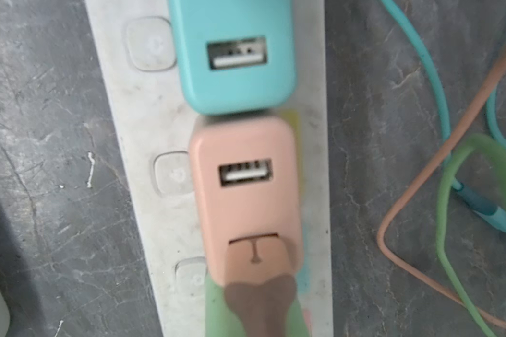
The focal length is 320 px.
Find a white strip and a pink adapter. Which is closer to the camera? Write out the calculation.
White strip: pixel (104, 0), depth ≈ 10.1 cm
Pink adapter: pixel (244, 209), depth ≈ 7.7 cm
Comparison: 7.7 < 10.1
Closer to the camera: pink adapter
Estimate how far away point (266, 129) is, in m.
0.07
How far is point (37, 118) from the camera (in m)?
0.14
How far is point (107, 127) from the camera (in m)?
0.14
